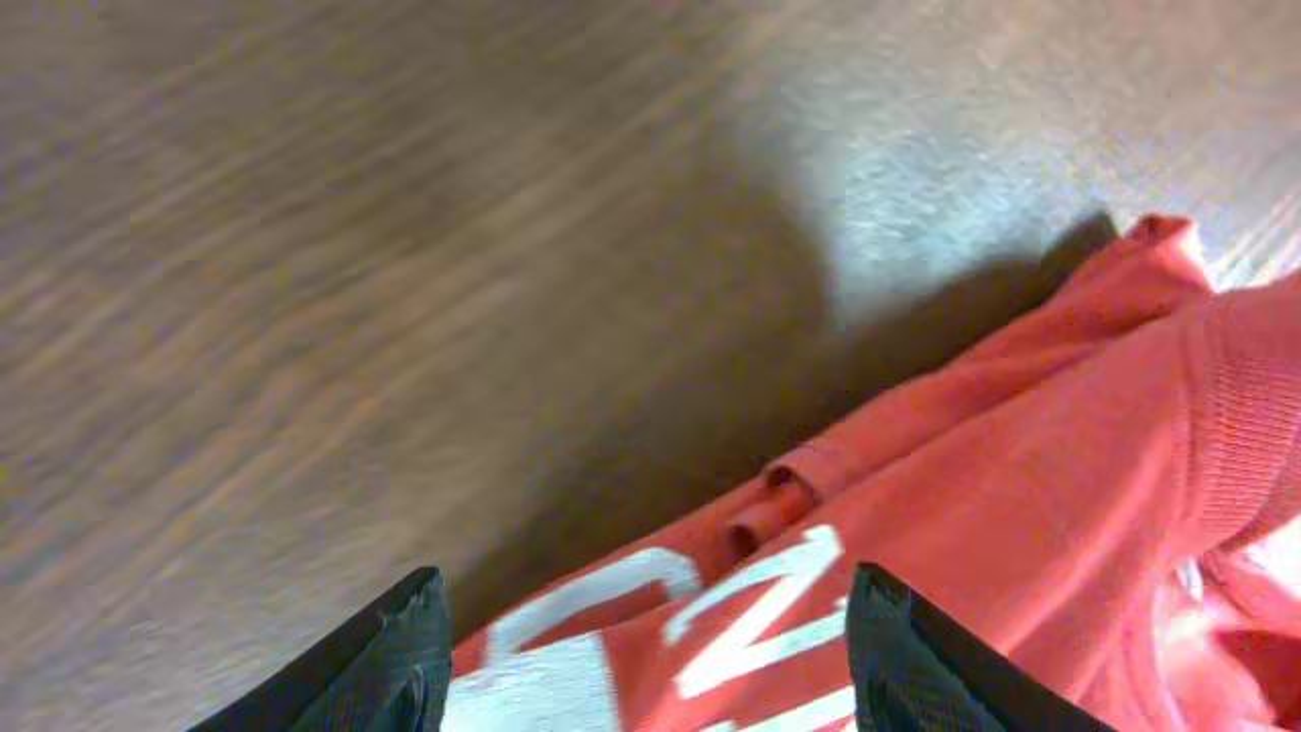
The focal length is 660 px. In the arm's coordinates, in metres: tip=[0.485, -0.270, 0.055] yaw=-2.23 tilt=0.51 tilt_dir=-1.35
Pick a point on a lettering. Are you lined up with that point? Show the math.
Lettering: pixel (773, 608)
Going straight down, the gripper lands at: (557, 493)
Error right in the image ~ 0.042 m
Error up in the image ~ -0.021 m
Image right, in the arm's axes = (cos(yaw), sin(yaw)) = (cos(-2.23), sin(-2.23)) = (-0.612, -0.790)
Image up, in the arm's axes = (-sin(yaw), cos(yaw)) = (0.790, -0.612)
Move = error right * image right + error up * image up = 0.042 * (-0.612, -0.790) + (-0.021) * (0.790, -0.612) = (-0.042, -0.020) m
Goal = tip + move = (0.485, -0.270) + (-0.042, -0.020) = (0.443, -0.290) m
Distance to move = sqrt((-0.042)**2 + (-0.020)**2) = 0.047 m
Lined up (within 0.02 m)? 0.047 >= 0.02, so no
